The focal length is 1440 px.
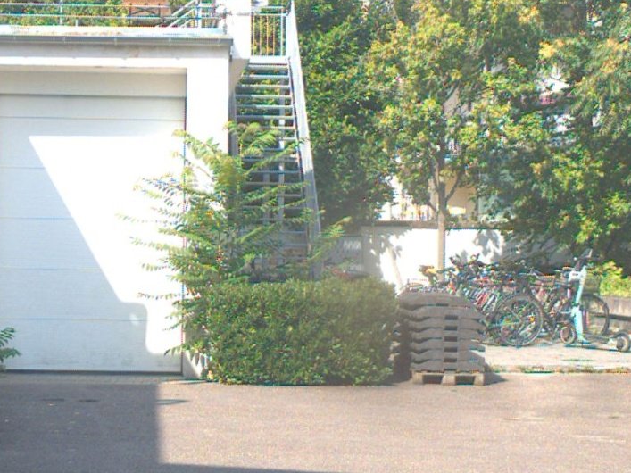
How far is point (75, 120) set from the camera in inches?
715

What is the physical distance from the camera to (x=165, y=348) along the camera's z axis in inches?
720

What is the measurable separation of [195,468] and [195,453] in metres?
0.58

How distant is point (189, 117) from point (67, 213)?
78.4 inches

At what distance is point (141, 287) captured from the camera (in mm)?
18236

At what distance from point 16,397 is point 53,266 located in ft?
15.2

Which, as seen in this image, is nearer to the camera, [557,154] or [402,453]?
[402,453]

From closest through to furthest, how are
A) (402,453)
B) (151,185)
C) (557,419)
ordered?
(402,453) → (557,419) → (151,185)

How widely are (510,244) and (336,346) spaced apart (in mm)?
14411

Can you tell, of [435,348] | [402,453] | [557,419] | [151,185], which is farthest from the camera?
[151,185]

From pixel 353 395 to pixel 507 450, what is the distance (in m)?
3.80

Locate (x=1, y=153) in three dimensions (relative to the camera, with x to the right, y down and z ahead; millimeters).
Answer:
(-3978, -1002, 18054)

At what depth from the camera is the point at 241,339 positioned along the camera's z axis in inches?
616

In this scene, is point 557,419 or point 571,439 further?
point 557,419

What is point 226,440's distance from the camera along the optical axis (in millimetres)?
11074

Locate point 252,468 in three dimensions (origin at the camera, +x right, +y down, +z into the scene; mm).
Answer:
(-427, 1481, 9613)

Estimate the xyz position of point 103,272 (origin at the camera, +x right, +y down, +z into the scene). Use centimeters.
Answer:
(-268, 43, 1819)

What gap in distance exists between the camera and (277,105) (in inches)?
975

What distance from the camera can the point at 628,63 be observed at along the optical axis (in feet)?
79.2

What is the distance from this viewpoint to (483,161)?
27.7 metres

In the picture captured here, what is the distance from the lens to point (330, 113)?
28.4 m

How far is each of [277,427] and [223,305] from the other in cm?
396
